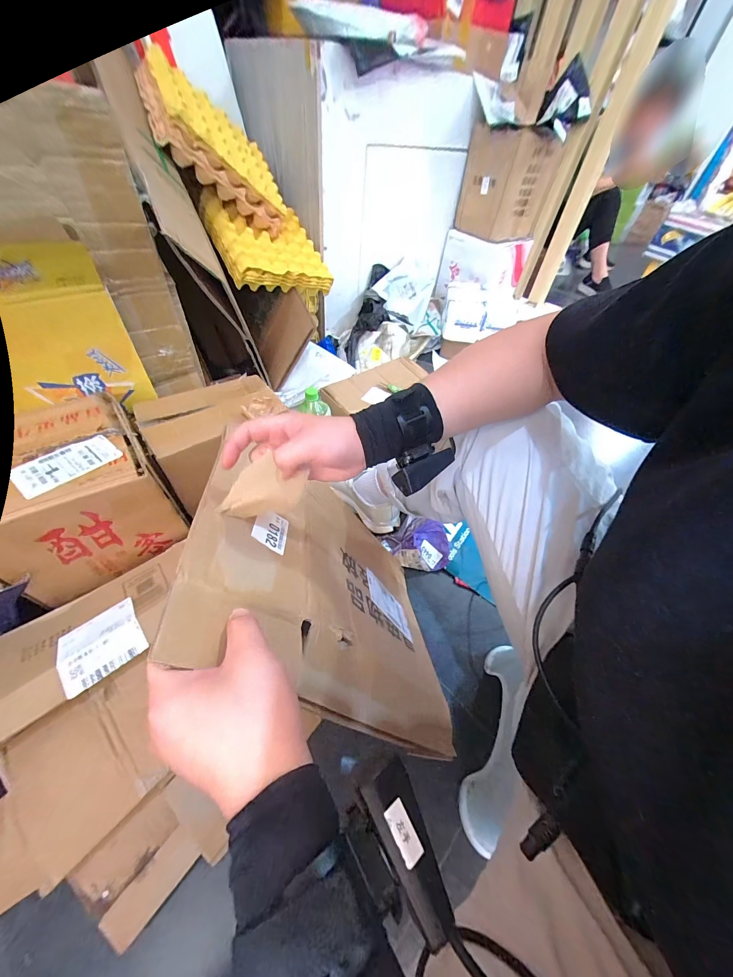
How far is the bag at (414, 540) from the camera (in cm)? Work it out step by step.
Edge pixels: (379, 539), (448, 540)
True size ≈ 16.7 cm
Size in pixels = √((448 - 379)² + (540 - 539)²) = 69 px
Focal length ≈ 320 px
Distance = focal length × true size / size in pixels = 320 × 16.7 / 69 = 77.4 cm
